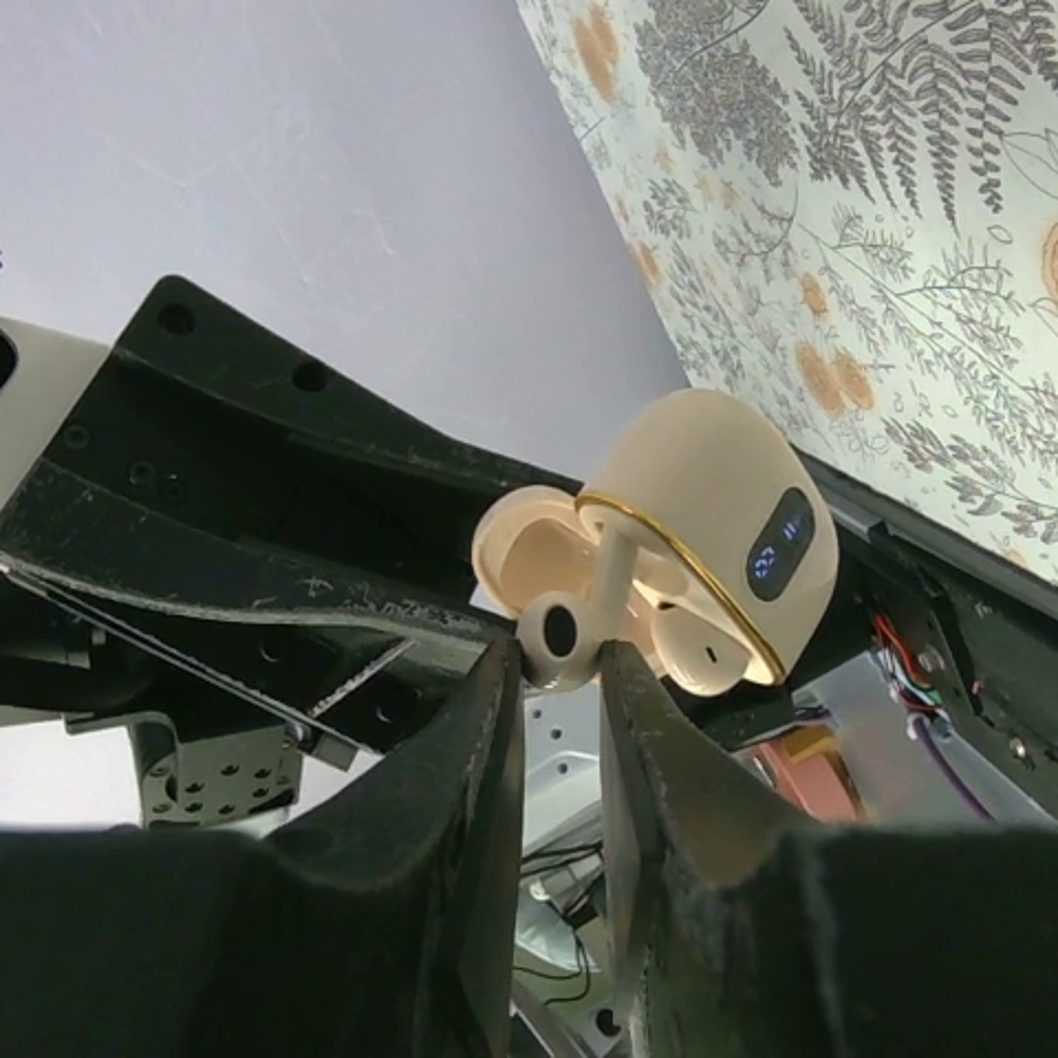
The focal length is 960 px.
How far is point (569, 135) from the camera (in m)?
0.719
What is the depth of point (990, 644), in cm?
40.3
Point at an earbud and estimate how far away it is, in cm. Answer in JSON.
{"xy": [699, 651], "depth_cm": 15.5}
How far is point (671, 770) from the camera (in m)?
0.091
